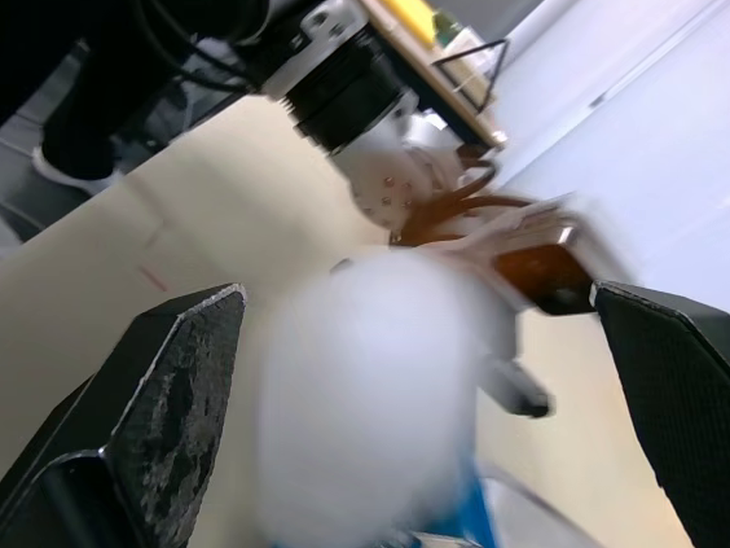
Along the viewing direction, how far away is point (707, 310)?
A: 4.9 cm
B: 7.5 cm
C: 3.2 cm
D: 2.1 cm
B
For this photo, is point (601, 293) or point (78, 228) closer to the camera?
A: point (78, 228)
B: point (601, 293)
B
What's the length of the vector from point (78, 228) to point (707, 310)?
A: 5.3 cm
B: 10.9 cm
C: 2.6 cm
D: 22.6 cm
D
How far off is point (601, 293) from point (141, 213)?
A: 70.9 cm
B: 21.8 cm
C: 39.3 cm
D: 12.1 cm
B
Say whether point (127, 205) is located less than 40 cm from the camera that shot this.
A: Yes
B: No
A
Point (511, 358) is how far from the camera?
A: 21.6 cm
B: 4.5 cm
C: 9.8 cm
A
